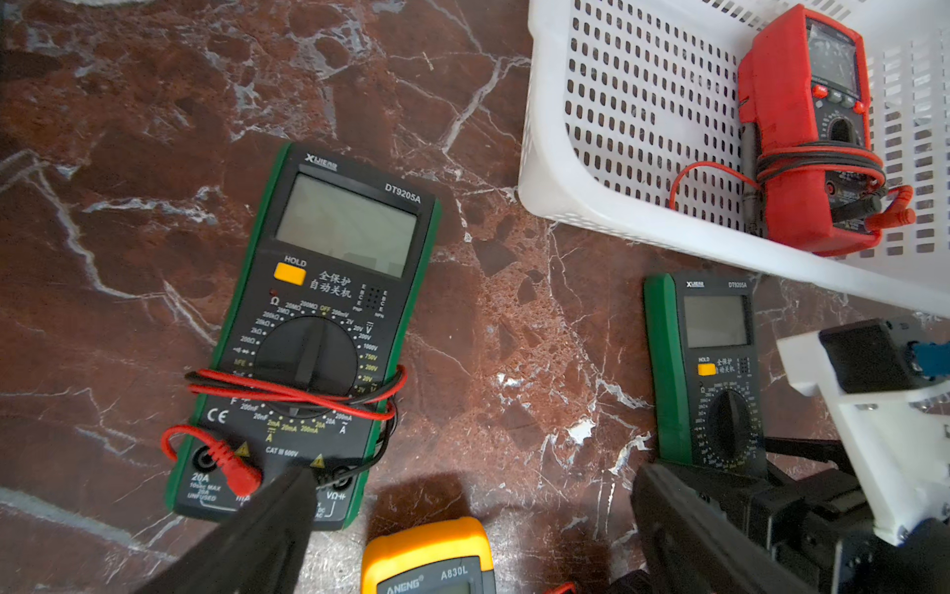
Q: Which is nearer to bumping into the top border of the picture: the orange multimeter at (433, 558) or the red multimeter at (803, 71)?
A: the red multimeter
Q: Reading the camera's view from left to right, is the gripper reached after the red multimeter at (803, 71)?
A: no
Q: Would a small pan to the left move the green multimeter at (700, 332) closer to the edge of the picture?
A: yes
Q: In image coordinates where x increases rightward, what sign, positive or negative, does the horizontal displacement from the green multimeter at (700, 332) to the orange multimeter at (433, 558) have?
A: negative
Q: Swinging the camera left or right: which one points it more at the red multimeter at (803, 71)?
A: right
